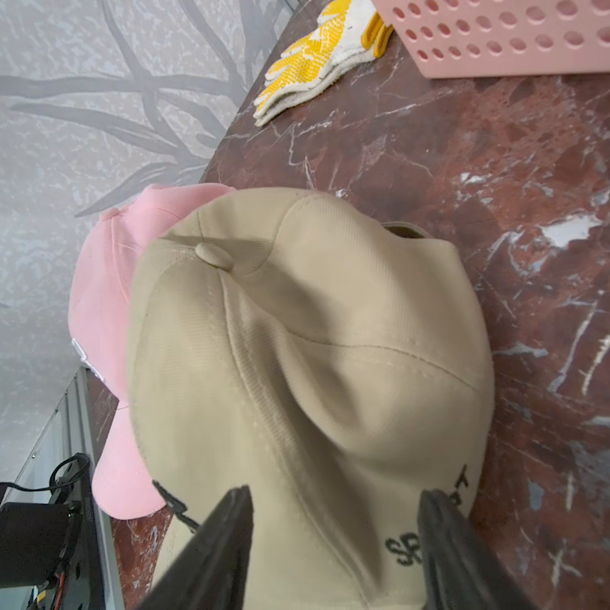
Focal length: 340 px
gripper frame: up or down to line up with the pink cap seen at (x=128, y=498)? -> down
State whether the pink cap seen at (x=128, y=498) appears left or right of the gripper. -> left
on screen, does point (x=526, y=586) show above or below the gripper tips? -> below
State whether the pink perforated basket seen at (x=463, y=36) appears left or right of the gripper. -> right
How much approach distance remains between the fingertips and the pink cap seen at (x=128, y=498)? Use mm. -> 117 mm
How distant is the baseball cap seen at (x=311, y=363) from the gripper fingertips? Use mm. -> 40 mm
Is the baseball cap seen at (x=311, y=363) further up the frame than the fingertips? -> yes
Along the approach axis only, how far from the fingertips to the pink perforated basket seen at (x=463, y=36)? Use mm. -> 187 mm
